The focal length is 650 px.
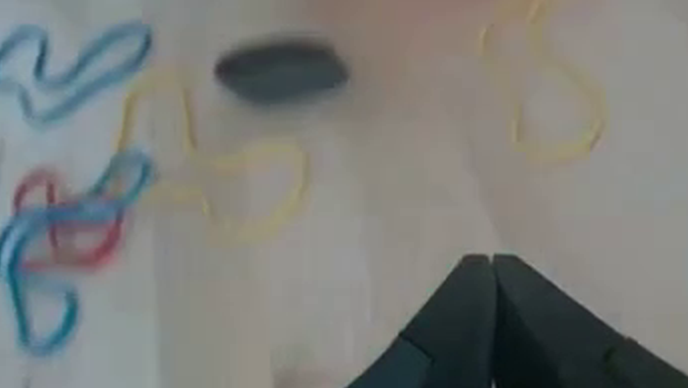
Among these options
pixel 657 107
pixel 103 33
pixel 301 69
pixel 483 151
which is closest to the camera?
pixel 657 107

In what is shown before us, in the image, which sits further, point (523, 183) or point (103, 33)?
point (103, 33)

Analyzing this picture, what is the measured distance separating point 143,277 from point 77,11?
212mm

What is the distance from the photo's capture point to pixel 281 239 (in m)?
0.267

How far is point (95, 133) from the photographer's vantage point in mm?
353

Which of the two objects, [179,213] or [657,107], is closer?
[657,107]

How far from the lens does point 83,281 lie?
30.3cm

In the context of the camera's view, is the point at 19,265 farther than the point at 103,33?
No

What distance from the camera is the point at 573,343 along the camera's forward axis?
0.238ft

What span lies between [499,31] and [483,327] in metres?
0.216

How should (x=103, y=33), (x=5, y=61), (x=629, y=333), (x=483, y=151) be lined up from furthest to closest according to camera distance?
(x=5, y=61)
(x=103, y=33)
(x=483, y=151)
(x=629, y=333)

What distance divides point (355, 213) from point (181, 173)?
9.7cm

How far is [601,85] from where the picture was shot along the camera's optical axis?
0.237 metres

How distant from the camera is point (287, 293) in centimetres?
25.4

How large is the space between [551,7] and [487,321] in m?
0.218

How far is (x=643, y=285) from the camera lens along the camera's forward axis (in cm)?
19.6

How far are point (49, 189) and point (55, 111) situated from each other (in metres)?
0.054

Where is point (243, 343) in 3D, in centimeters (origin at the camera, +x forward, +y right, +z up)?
(25.1, -3.7, -5.6)

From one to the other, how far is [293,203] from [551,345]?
206mm

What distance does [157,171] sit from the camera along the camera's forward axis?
318 millimetres

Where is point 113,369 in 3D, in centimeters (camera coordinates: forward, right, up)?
(27.2, -9.0, -7.0)

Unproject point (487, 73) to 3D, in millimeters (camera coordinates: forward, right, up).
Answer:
(264, 60, 50)

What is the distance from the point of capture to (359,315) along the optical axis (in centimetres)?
23.5
